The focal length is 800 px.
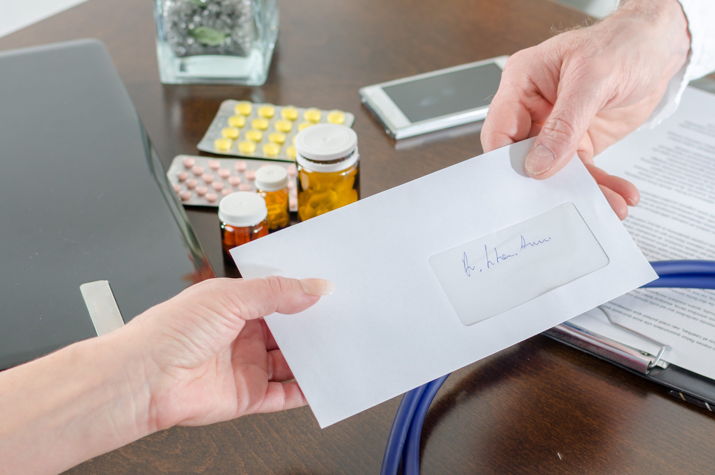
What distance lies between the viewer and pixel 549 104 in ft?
2.40

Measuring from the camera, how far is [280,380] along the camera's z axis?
59 cm

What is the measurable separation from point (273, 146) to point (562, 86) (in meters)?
0.31

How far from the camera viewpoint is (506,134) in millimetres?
699

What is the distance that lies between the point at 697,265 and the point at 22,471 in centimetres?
51

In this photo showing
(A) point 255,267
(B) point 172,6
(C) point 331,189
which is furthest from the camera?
(B) point 172,6

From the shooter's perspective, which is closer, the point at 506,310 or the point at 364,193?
the point at 506,310

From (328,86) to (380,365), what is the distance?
0.51m

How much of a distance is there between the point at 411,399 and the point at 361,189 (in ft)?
0.97

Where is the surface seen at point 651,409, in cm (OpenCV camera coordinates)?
(21, 13, 57)

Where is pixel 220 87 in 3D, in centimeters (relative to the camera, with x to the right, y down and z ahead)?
(-16, -18, 96)

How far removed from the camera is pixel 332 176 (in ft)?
2.26

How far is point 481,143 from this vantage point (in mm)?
781

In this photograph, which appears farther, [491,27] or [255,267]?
[491,27]

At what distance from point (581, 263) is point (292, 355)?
23 centimetres

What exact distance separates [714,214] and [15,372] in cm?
61

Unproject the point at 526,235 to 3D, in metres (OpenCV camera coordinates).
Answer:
(0.12, 0.00, 0.59)

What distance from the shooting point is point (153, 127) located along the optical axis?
89 centimetres

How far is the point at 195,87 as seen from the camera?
0.96 meters

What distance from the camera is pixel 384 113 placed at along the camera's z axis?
0.89 meters

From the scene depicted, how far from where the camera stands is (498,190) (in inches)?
23.4

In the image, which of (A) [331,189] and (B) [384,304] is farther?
(A) [331,189]

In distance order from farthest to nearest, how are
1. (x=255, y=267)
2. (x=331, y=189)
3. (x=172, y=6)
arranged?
(x=172, y=6) > (x=331, y=189) > (x=255, y=267)
